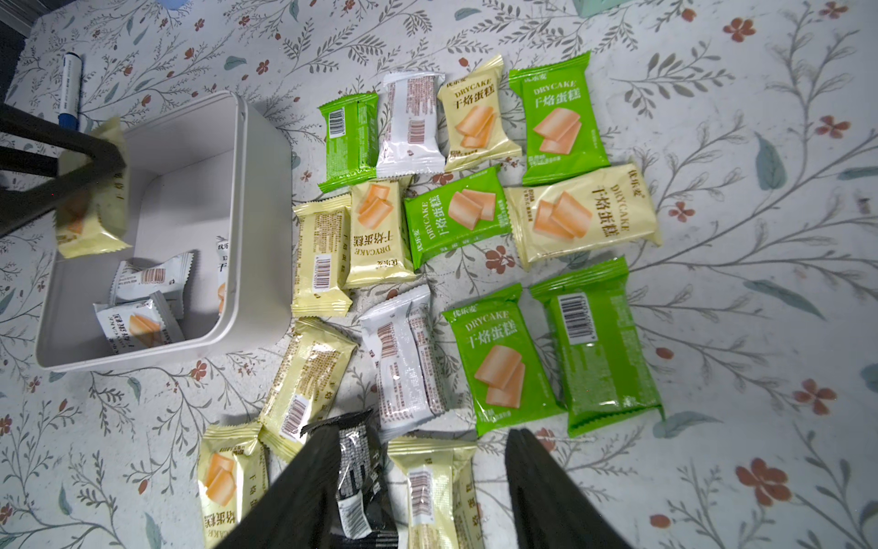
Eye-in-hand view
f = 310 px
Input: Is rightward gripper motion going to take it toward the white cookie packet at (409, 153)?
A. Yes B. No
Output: B.
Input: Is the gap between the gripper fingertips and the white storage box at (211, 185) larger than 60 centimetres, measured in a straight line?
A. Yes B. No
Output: B.
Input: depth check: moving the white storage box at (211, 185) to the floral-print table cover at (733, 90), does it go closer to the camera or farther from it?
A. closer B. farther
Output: A.
